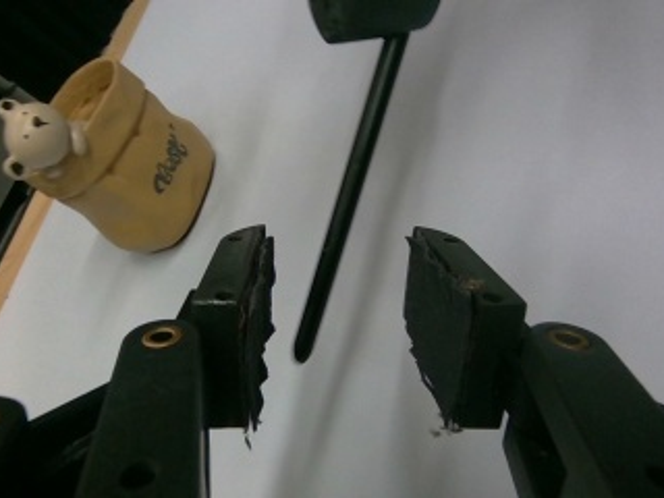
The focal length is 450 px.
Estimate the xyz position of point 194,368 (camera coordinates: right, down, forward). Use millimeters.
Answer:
(-20, 17, 64)

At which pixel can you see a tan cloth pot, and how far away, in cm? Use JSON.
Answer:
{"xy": [137, 171], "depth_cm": 21.9}

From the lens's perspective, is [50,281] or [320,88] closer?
[320,88]

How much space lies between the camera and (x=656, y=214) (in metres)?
0.15

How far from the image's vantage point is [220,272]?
0.280ft

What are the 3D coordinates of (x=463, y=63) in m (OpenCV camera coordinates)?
(0.060, -0.085, 0.211)

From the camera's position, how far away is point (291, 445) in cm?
16.9

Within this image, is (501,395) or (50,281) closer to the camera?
(501,395)

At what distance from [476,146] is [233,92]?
0.574ft

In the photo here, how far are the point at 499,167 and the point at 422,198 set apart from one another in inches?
1.22

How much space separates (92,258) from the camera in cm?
29.2

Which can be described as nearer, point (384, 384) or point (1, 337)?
point (384, 384)

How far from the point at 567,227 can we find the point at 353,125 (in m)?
0.11

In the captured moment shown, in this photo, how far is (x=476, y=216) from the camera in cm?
17.5

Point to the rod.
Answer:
(349, 198)

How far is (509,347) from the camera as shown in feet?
0.26

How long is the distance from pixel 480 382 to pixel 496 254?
0.09 meters

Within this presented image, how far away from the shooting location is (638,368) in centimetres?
13.2

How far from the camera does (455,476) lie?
0.14 metres
